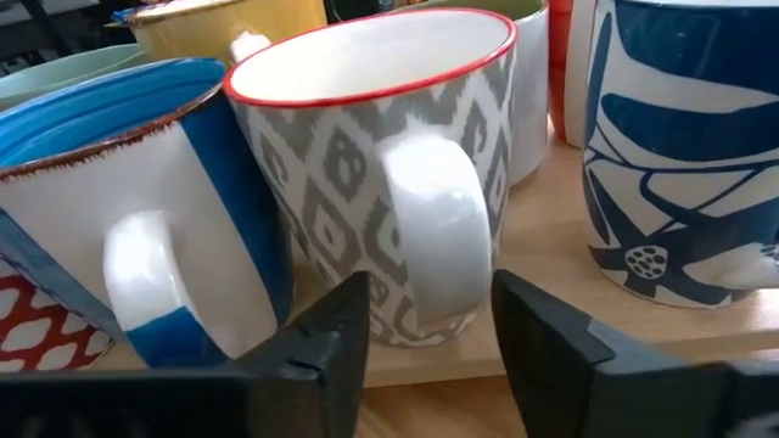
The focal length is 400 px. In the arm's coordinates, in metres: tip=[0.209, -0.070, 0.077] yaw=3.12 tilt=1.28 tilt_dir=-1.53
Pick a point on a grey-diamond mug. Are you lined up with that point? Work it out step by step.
Grey-diamond mug: at (379, 158)
Going straight down, the gripper lands at: (435, 287)
Error right in the picture ≈ -0.007 m
Error up in the picture ≈ 0.006 m
Picture right, in the arm's axes = (cos(yaw), sin(yaw)) = (cos(3.12), sin(3.12)) = (-1.000, 0.022)
Picture up, in the arm's axes = (-sin(yaw), cos(yaw)) = (-0.022, -1.000)
Move = error right × picture right + error up × picture up = -0.007 × (-1.000, 0.022) + 0.006 × (-0.022, -1.000) = (0.007, -0.006) m
New position = tip + move = (0.209, -0.070) + (0.007, -0.006) = (0.216, -0.076) m
Length of the move = √(0.007² + (-0.006)²) = 0.009 m
Lined up (within 0.02 m)? 0.009 < 0.02, so yes
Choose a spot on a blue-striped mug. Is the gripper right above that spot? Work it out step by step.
Blue-striped mug: at (134, 219)
Going straight down, the gripper lands at: (435, 287)
Error right in the picture ≈ -0.072 m
Error up in the picture ≈ 0.004 m
Picture right, in the arm's axes = (cos(yaw), sin(yaw)) = (cos(3.12), sin(3.12)) = (-1.000, 0.022)
Picture up, in the arm's axes = (-sin(yaw), cos(yaw)) = (-0.022, -1.000)
Move = error right × picture right + error up × picture up = -0.072 × (-1.000, 0.022) + 0.004 × (-0.022, -1.000) = (0.072, -0.006) m
New position = tip + move = (0.209, -0.070) + (0.072, -0.006) = (0.281, -0.076) m
Length of the move = √(0.072² + (-0.006)²) = 0.072 m
Lined up (within 0.02 m)? 0.072 ≥ 0.02, so no
